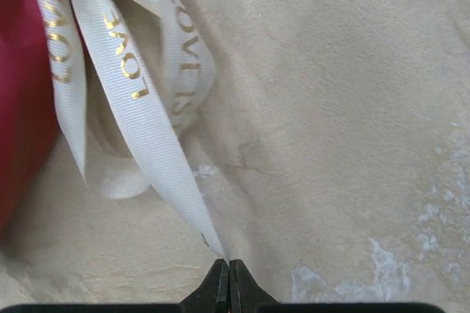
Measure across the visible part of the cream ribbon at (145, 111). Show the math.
Physical span: about 6.1 cm
Edge pixels: (61, 129), (204, 99)
Span in pixels = sqrt((204 - 61)^2 + (129 - 99)^2) = 146 px
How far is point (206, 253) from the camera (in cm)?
18.6
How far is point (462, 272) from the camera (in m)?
0.166
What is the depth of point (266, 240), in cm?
17.9
